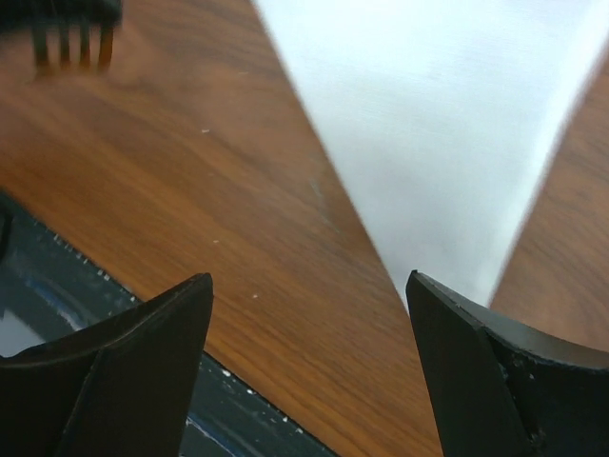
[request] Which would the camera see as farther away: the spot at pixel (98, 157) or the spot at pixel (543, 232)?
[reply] the spot at pixel (98, 157)
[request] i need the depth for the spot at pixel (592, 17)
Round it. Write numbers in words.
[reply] seventeen centimetres
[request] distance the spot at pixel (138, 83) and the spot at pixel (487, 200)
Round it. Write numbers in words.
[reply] twenty-five centimetres
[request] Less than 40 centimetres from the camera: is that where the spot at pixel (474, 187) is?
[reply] yes
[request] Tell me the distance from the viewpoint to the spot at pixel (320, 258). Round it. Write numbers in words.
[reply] twenty-five centimetres
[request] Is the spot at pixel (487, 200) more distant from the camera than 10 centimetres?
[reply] yes
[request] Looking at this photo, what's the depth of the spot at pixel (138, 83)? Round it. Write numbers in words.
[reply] twenty-seven centimetres
